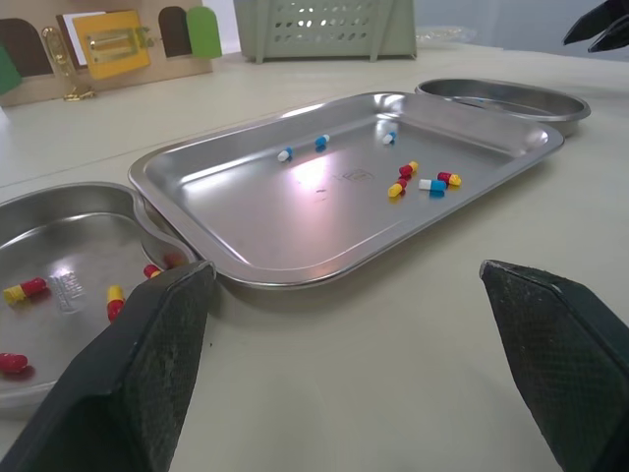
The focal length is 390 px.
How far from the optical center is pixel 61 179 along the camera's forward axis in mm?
308

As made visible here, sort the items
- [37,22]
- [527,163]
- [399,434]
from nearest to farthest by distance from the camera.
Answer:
1. [399,434]
2. [527,163]
3. [37,22]

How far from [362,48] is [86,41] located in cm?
42.5

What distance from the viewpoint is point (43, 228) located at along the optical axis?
24.1 centimetres

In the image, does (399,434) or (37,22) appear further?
(37,22)

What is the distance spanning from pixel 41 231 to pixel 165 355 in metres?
0.227

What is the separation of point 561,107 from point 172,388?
45.0cm

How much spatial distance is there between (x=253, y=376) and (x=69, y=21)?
565 millimetres

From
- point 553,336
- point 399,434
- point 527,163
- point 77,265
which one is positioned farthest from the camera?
point 527,163

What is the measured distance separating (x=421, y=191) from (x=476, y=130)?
0.403ft

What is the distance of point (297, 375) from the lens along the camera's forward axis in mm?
156

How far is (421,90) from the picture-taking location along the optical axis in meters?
0.420

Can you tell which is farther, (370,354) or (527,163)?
(527,163)

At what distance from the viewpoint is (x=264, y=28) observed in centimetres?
66.1

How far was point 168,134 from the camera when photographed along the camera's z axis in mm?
392

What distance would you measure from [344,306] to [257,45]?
62.9 centimetres

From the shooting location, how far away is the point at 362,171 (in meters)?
0.314

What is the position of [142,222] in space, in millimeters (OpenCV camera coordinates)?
(-96, -8, 207)

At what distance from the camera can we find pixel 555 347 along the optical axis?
7.2 centimetres

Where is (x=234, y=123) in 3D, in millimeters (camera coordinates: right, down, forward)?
(-93, -124, 418)

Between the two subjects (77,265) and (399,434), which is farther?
(77,265)

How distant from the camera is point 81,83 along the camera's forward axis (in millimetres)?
515

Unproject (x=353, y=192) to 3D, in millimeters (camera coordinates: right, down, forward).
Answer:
(24, -33, 285)
